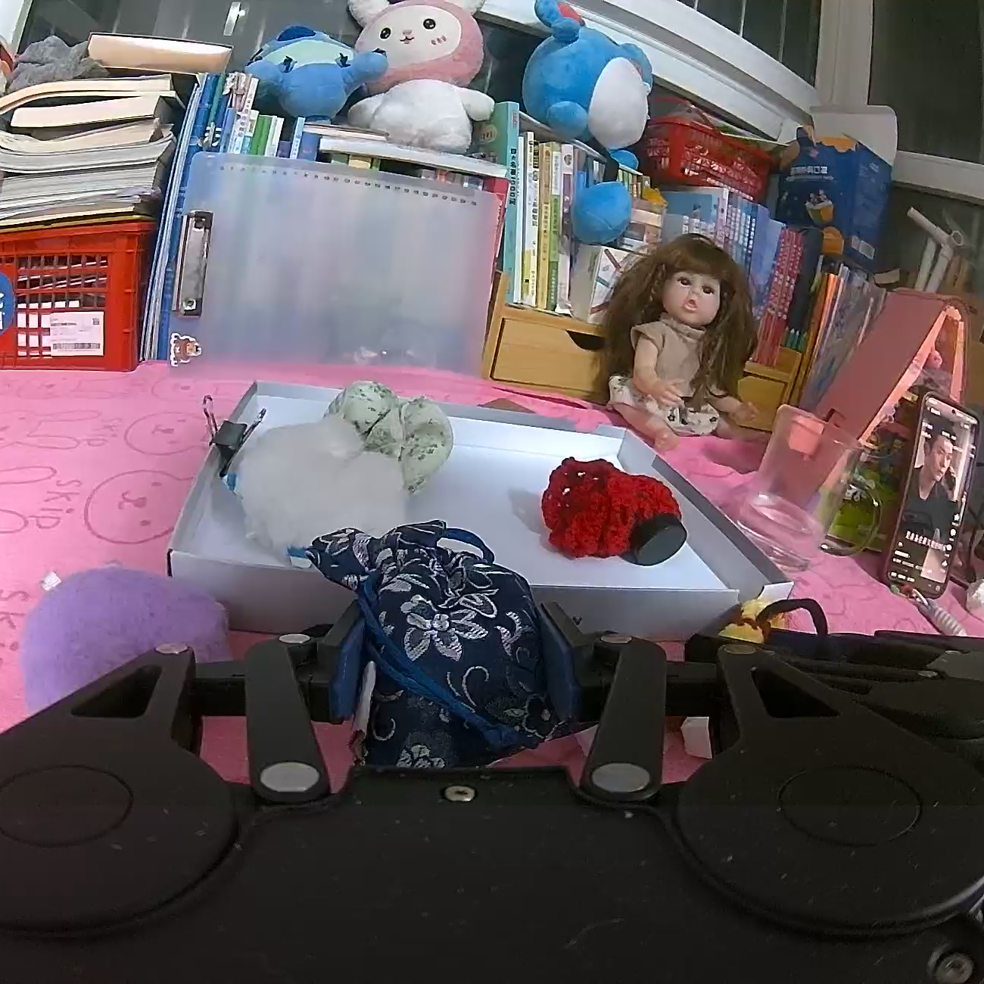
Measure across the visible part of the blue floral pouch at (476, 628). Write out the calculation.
Physical size ≈ 4.4 cm
Edge pixels: (370, 659), (537, 611)
Size in the image = √((537 - 370)² + (659 - 611)²) = 174 px
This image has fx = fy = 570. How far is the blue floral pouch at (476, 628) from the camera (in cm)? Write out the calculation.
Distance from the camera = focal length · physical size / size in the image = 570 · 4.4 / 174 = 14.4 cm
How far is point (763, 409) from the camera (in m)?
0.752
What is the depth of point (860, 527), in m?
0.416
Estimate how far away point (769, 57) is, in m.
0.674
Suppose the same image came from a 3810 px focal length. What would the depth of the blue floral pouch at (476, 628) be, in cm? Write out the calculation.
Distance from the camera = focal length · physical size / size in the image = 3810 · 4.4 / 174 = 96.3 cm
